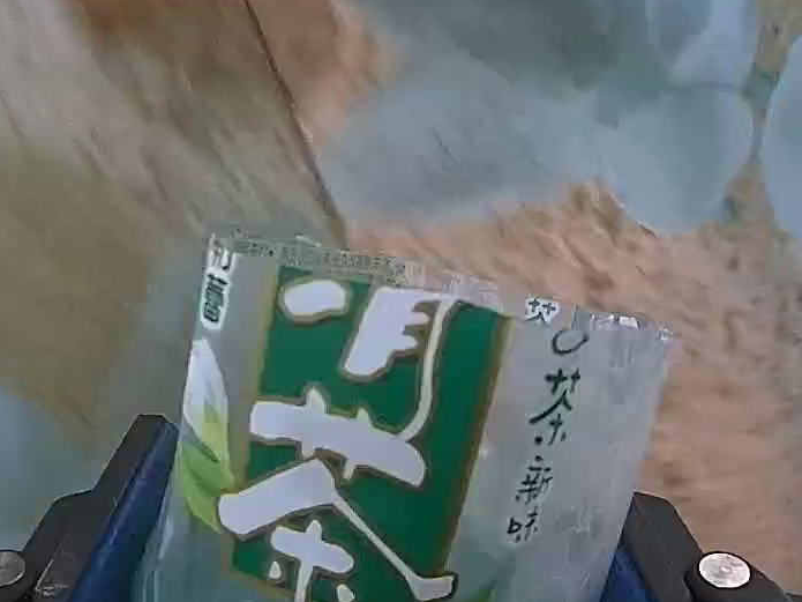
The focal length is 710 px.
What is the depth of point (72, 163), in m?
0.175
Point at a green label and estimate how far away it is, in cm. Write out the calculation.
Pixel: (376, 385)
Edges: (249, 448), (466, 488)
Size in pixels = √((466 - 249)² + (488 - 448)²) = 221 px
True size ≈ 2.0 cm
Distance from the camera = focal length · true size / size in pixels = 710 · 2.0 / 221 = 6.4 cm
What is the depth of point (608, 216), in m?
0.207
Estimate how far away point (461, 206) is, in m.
0.197
